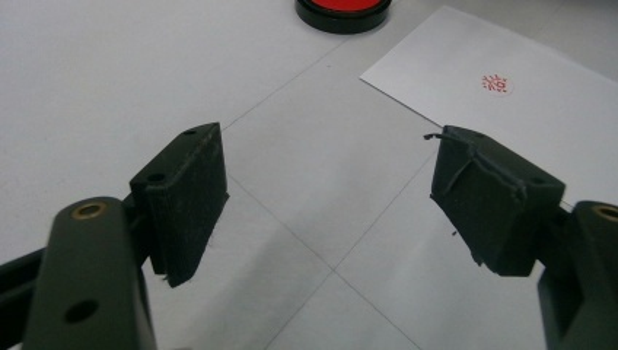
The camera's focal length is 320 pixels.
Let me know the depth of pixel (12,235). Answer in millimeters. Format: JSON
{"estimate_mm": 138}

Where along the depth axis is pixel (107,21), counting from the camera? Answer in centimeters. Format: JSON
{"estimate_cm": 21.8}

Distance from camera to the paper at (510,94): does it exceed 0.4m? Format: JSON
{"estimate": false}

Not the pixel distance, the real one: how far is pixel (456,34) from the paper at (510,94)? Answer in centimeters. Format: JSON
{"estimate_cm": 6.0}

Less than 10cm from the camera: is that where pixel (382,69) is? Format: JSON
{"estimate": false}

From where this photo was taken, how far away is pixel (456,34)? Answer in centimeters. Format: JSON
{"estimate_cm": 21.8}

